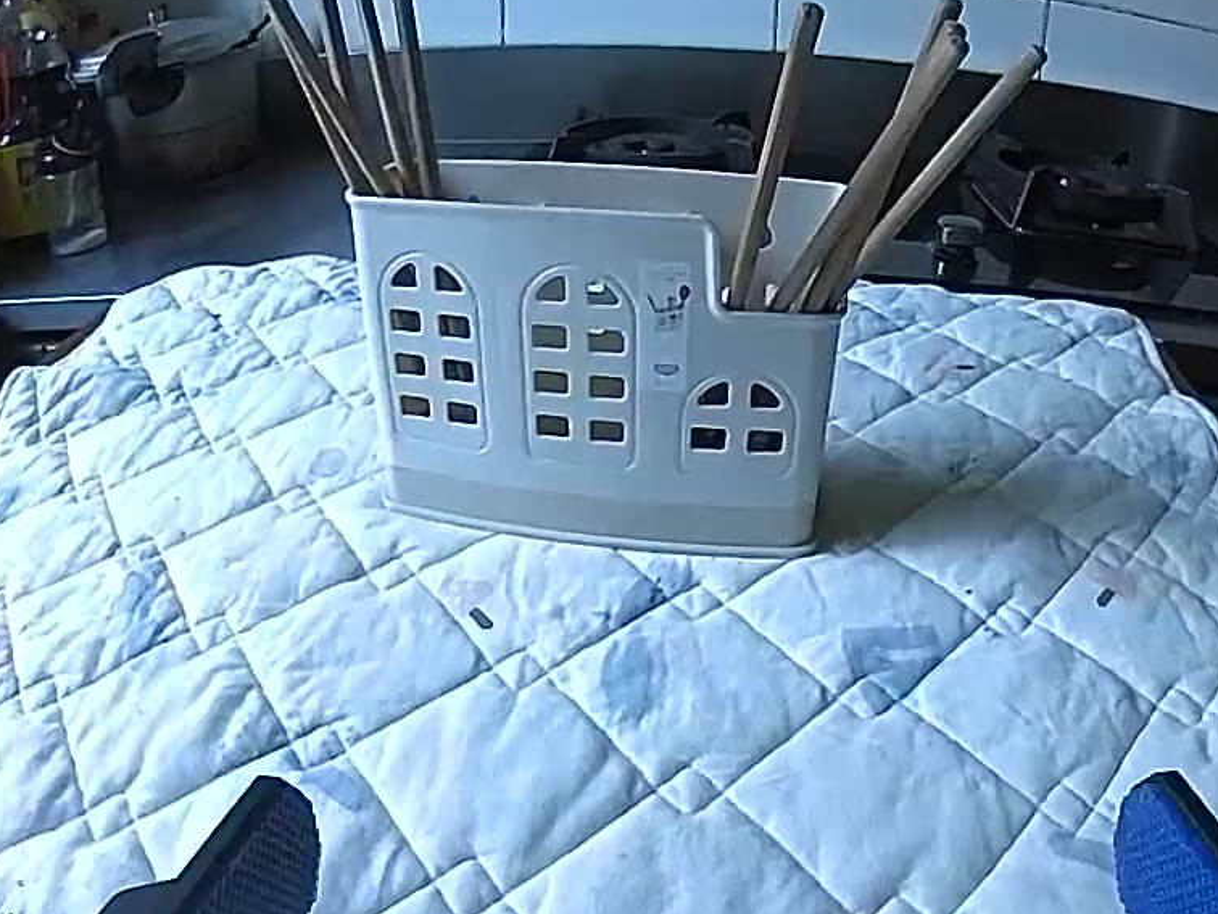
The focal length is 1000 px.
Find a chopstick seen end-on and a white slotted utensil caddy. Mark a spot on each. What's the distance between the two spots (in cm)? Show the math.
Chopstick seen end-on: at (753, 242), depth ~ 33.4 cm
White slotted utensil caddy: at (564, 374), depth ~ 38.0 cm
Difference in the image plane ~ 8.1 cm
Depth difference = 38.0 - 33.4 = 4.6 cm
Distance = sqrt(difference in the image plane**2 + depth difference**2) = sqrt(8.1**2 + 4.6**2) = 9.3 cm
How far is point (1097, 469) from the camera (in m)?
0.483
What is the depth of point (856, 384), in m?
0.552
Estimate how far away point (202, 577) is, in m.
0.378
